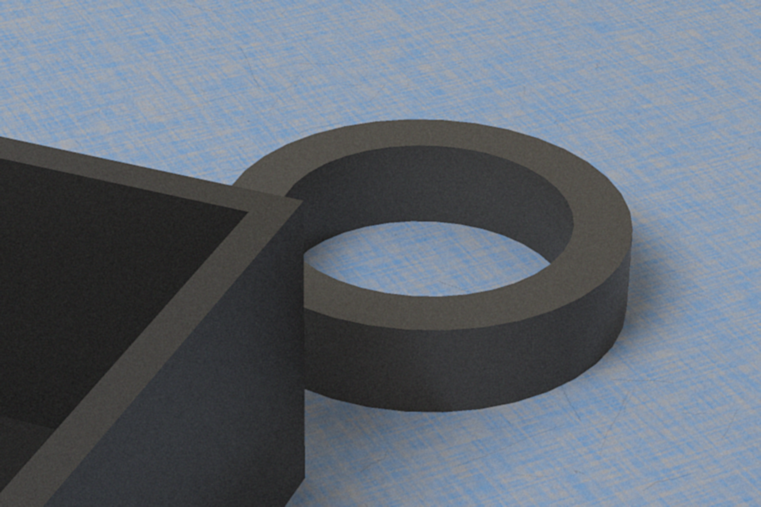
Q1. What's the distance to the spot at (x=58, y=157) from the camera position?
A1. 528 mm

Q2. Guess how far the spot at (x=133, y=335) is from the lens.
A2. 538 mm

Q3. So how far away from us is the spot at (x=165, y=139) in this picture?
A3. 691 mm

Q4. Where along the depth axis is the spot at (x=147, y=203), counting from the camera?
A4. 518 mm

